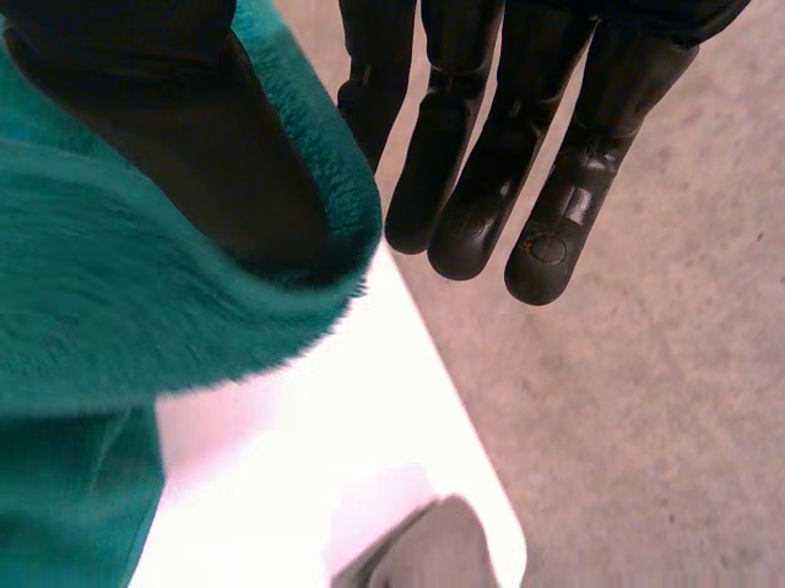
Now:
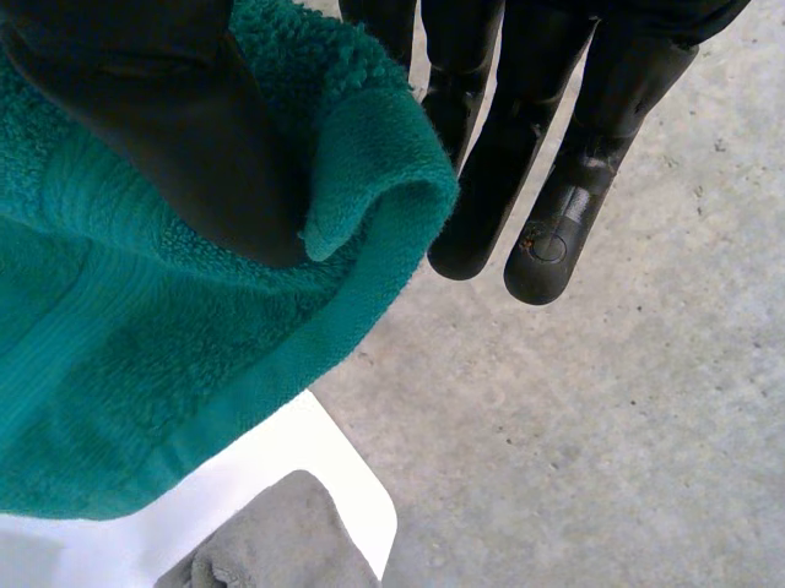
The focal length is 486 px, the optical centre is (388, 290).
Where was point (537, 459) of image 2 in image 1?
[703, 549]
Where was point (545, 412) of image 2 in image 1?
[725, 501]
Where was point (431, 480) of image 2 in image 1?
[571, 531]
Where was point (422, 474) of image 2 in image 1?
[563, 522]
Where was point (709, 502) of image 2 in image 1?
out of view
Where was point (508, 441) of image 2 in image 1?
[670, 519]
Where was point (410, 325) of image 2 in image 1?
[585, 369]
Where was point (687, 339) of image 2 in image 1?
out of view
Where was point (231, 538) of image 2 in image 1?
[407, 563]
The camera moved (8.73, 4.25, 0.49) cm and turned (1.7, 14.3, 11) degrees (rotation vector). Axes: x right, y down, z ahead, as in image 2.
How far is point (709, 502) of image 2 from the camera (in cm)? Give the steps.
Same point in image 1: out of view, so can't triangulate
Depth ≈ 66.5 cm
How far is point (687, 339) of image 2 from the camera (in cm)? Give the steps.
Same point in image 1: out of view, so can't triangulate
Depth ≈ 63.6 cm
